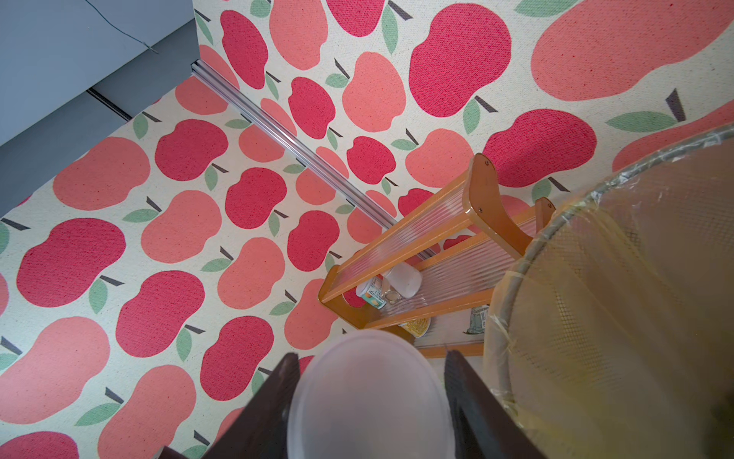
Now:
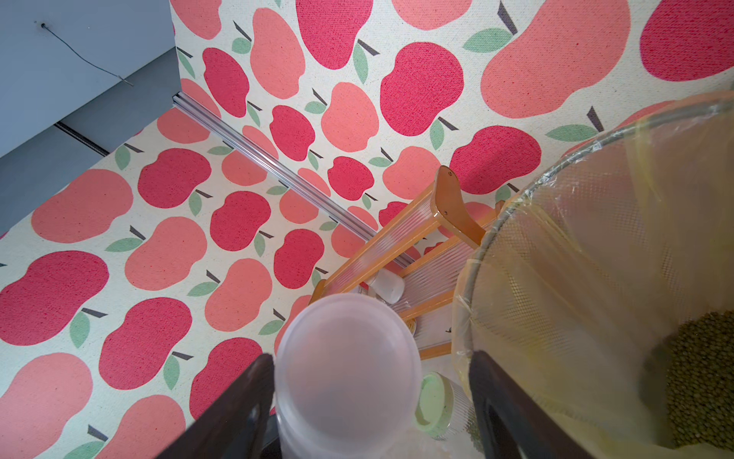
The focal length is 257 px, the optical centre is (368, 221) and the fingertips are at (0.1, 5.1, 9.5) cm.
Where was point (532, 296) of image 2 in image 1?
[582, 320]
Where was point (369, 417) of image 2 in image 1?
out of view
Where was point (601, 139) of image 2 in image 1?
[721, 131]
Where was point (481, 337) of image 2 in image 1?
[519, 370]
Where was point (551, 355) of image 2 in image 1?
[603, 397]
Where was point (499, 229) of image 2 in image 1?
[550, 238]
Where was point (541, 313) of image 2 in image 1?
[591, 341]
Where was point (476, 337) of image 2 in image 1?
[513, 370]
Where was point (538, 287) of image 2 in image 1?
[592, 311]
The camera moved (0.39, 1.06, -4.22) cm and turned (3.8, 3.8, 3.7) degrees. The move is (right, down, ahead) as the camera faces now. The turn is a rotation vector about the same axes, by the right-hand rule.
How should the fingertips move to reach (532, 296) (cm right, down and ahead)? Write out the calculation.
In image 1: (582, 320)
Lens distortion: small
With the camera's turn undone = (582, 320) rotated by (-3.8, -3.8, -3.7) degrees = (566, 321)
Shift in x = 566 - 532 = 34 px
Pixels from centre = 566 - 368 = 198 px
Depth = (focal length × move right - pixels from centre × move ahead) / shift = (257 × 0.39 - 198 × (-4.22)) / 34 = (100.23 - (-835.56)) / 34 = 935.79 / 34 = 27.5 cm
Right of the camera ≈ 17.6 cm
Down from the camera ≈ 7.5 cm
Offset = (right, down, depth) - fingertips = (17.6, 7.5, 27.5) - (0.1, 5.1, 9.5) = (17.5, 2.4, 18.0) cm
Between the fingers? no
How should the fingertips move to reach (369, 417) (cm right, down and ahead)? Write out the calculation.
In image 1: out of view, so can't triangulate
Depth ≈ 8.4 cm
Right of the camera ≈ 0.0 cm
Down from the camera ≈ 6.0 cm
Offset = (right, down, depth) - fingertips = (0.0, 6.0, 8.4) - (0.1, 5.1, 9.5) = (-0.1, 0.9, -1.1) cm
Between the fingers? yes
